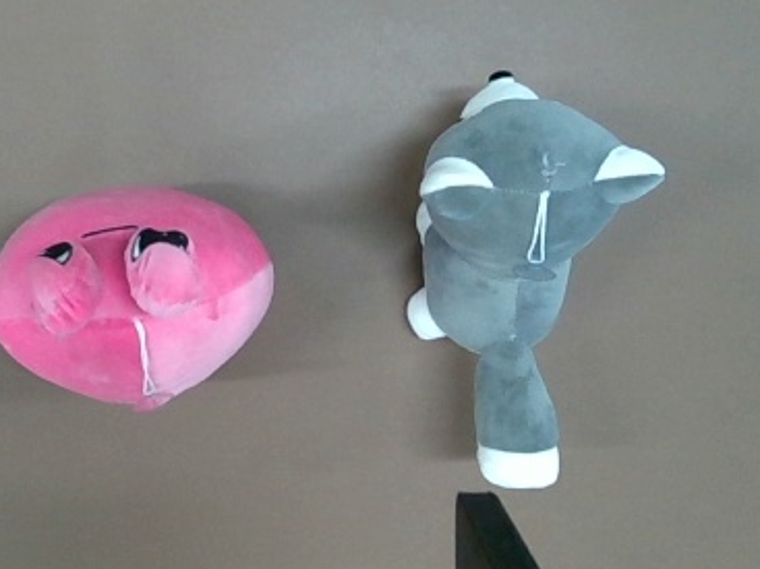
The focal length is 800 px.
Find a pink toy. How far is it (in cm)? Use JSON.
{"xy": [129, 292], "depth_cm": 46.9}
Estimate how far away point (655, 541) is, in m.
0.647
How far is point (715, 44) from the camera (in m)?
0.606
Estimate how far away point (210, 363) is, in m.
0.531
